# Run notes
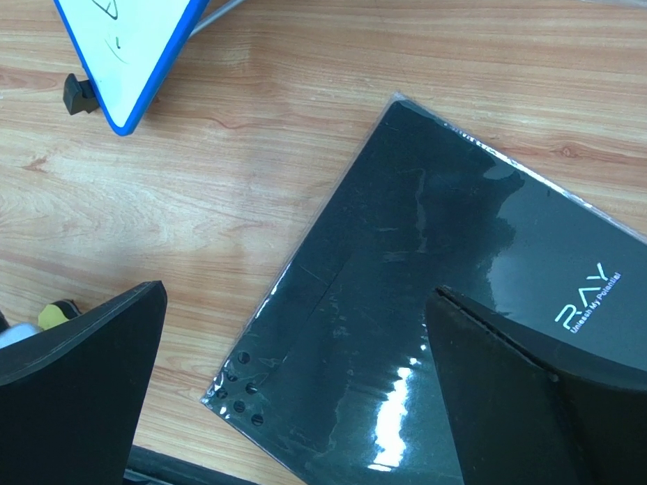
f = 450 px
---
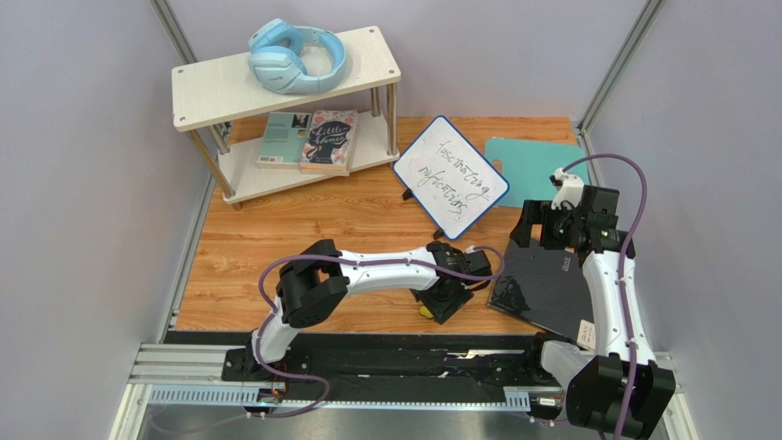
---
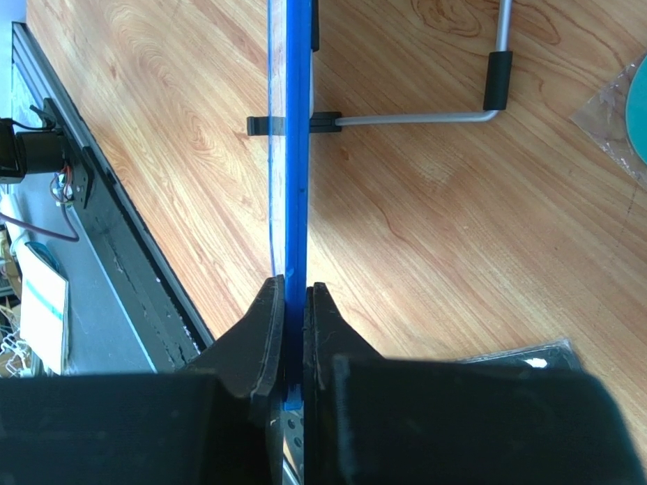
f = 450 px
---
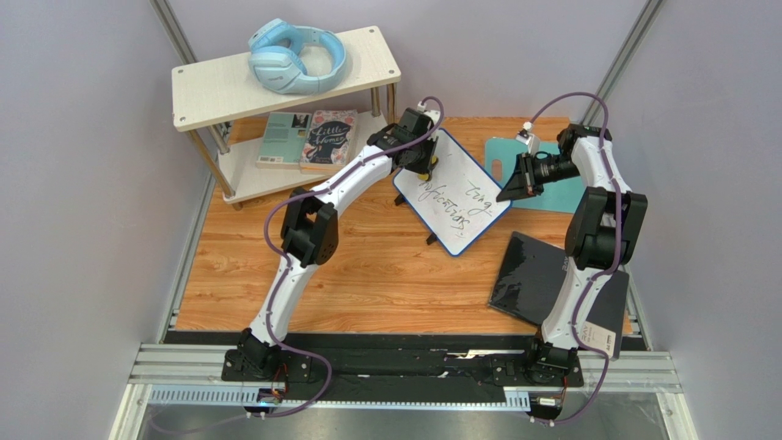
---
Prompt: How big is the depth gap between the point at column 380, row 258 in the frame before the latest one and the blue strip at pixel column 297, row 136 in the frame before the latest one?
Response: Approx. 18.7 centimeters

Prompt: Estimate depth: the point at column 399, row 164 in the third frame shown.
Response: Approx. 27.0 centimeters

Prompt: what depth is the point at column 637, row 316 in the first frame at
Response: Approx. 26.0 centimeters

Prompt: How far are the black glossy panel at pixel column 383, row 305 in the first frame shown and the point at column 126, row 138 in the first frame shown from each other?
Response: Approx. 21.3 centimeters

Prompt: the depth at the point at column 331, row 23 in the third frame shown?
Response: Approx. 28.2 centimeters

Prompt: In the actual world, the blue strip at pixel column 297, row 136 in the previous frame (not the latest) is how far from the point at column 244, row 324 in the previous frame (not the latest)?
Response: Approx. 4.6 centimeters

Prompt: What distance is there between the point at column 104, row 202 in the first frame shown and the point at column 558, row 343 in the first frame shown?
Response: Approx. 31.2 centimeters

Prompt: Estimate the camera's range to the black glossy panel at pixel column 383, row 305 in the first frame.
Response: Approx. 28.2 centimeters

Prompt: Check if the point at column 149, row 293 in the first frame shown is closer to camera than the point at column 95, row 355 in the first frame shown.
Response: No

